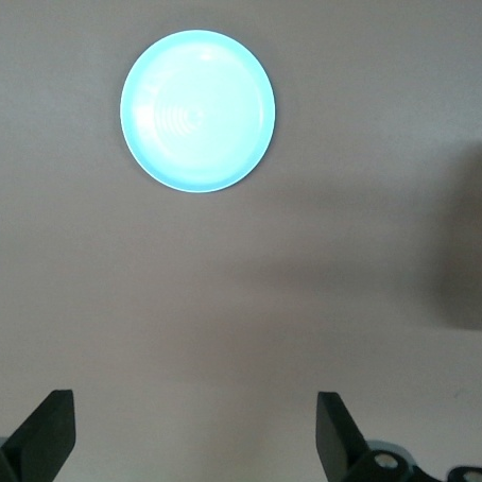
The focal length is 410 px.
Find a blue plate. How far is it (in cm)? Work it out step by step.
Position in the image: (198, 98)
Edge pixels: (197, 30), (197, 191)
Apparent size = 191 − 30 = 161 px
True size ≈ 18.4 cm
Distance = focal length × true size / apparent size = 410 × 18.4 / 161 = 46.9 cm
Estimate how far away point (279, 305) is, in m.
0.572
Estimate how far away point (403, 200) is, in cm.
53.4
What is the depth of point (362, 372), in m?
0.599
